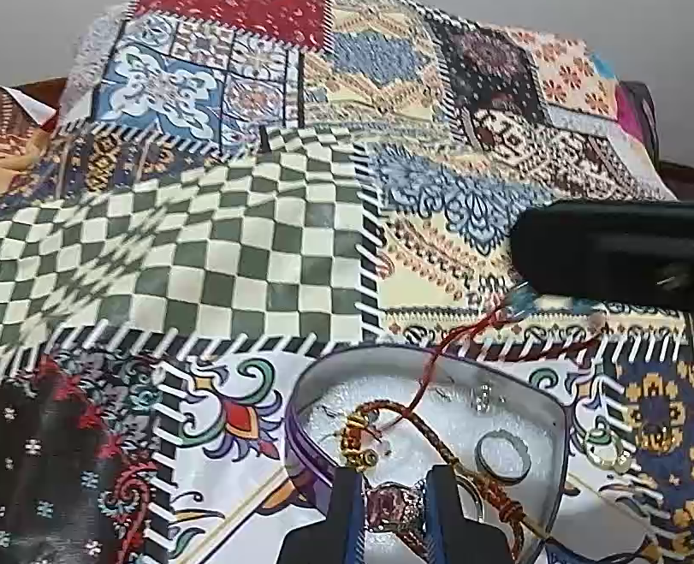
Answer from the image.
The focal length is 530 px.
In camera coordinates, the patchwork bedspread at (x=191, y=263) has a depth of 22.0 cm.
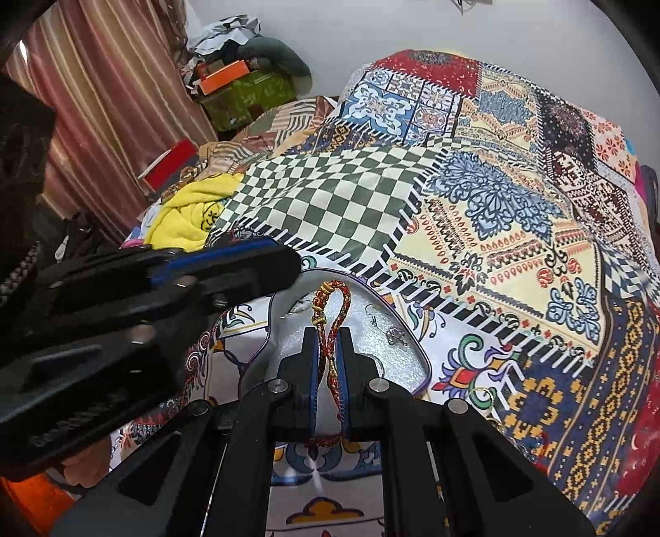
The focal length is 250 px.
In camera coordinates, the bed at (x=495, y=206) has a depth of 15.2 cm.
